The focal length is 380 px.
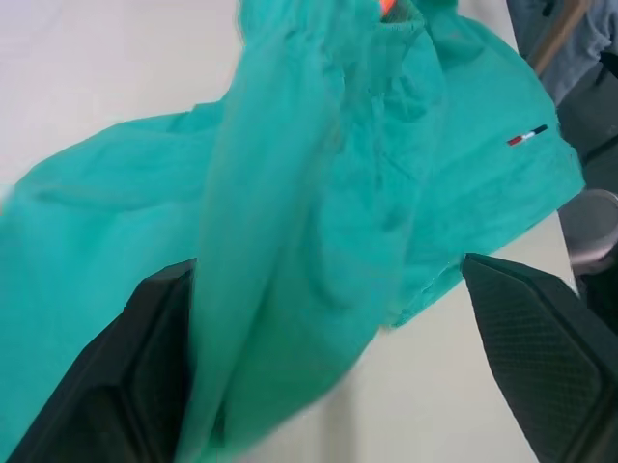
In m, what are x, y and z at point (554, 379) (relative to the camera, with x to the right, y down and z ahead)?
(0.044, 0.026, 0.066)

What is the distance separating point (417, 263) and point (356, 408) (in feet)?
0.241

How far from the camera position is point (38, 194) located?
17.8cm

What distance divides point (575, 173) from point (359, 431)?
8.15 inches

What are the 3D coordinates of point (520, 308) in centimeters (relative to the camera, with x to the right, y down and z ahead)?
(4.3, 1.5, 7.6)

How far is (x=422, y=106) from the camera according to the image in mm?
204

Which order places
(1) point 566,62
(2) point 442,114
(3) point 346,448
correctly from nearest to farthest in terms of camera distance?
(3) point 346,448
(2) point 442,114
(1) point 566,62

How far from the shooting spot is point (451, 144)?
0.223 metres

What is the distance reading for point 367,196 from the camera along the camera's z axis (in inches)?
7.12

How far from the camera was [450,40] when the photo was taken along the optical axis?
10.18 inches

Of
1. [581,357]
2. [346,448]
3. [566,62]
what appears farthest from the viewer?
[566,62]

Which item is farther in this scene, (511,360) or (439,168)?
(439,168)

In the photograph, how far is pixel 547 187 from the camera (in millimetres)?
232

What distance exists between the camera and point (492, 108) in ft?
0.785

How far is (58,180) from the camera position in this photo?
18.5cm

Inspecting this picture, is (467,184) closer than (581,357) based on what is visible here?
No

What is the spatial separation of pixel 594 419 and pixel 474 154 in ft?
0.629

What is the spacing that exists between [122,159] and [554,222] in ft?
0.831

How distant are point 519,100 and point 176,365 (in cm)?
26.1

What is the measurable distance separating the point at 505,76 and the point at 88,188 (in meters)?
0.261

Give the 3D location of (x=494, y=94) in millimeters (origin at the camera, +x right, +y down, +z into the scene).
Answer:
(121, -91, 244)

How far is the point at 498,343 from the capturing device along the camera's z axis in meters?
0.086

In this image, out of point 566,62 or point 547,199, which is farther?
point 566,62
